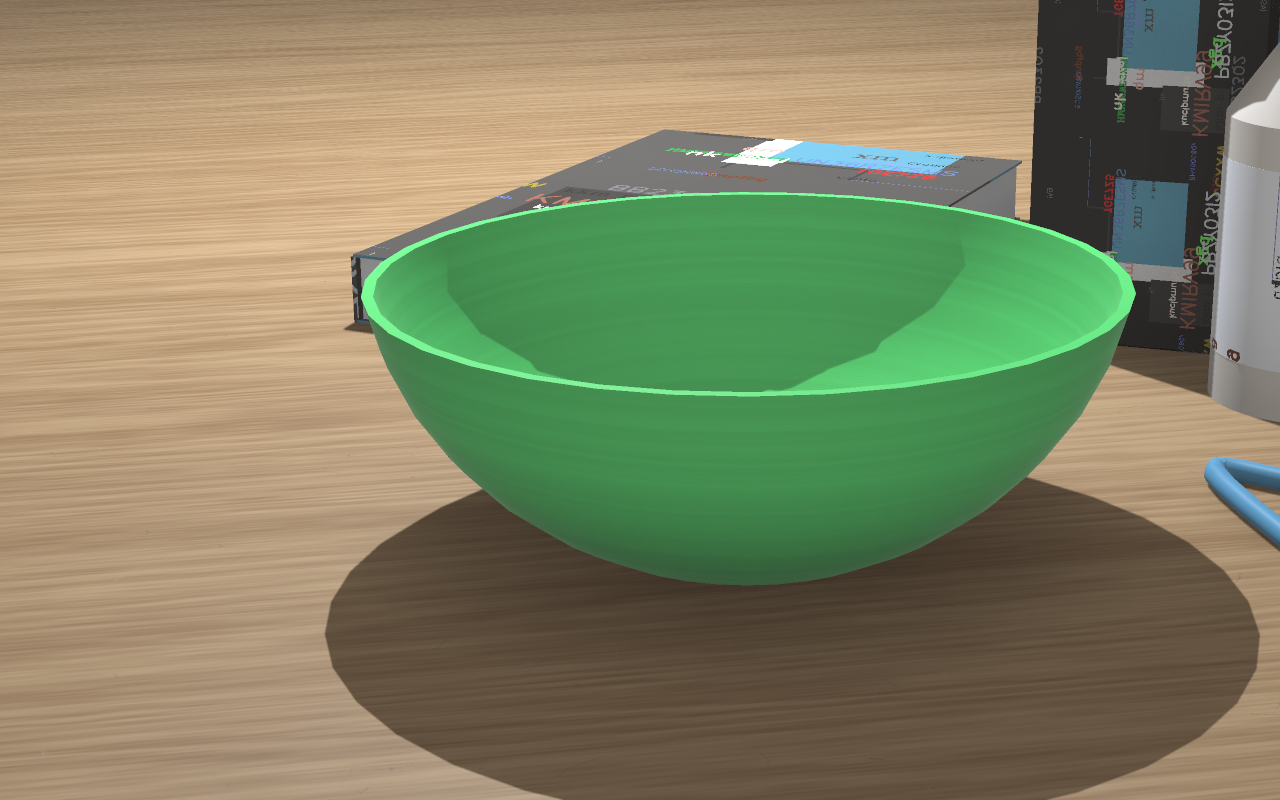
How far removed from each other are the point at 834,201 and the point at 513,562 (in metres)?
0.158

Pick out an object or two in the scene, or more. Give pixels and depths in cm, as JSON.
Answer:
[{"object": "bowl", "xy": [748, 331], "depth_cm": 64.5}]

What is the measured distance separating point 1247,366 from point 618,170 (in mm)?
303

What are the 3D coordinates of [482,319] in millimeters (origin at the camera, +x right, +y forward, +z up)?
(-43, 614, 22)

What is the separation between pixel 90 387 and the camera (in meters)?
0.700

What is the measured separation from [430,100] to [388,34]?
229 mm

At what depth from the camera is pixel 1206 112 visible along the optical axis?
0.693m

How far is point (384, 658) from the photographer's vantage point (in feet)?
1.656

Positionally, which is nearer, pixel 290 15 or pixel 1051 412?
pixel 1051 412

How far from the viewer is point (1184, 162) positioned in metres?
0.700

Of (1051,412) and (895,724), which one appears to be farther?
(1051,412)

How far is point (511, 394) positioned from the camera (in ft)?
1.608

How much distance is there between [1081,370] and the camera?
0.509 m

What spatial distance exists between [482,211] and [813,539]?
34.2 centimetres

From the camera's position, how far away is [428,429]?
53.5cm

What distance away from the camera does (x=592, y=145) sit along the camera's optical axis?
104.5cm

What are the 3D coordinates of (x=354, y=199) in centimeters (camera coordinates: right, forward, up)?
(-12.1, 94.5, 8.5)

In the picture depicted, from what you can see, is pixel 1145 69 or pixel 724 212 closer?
pixel 724 212
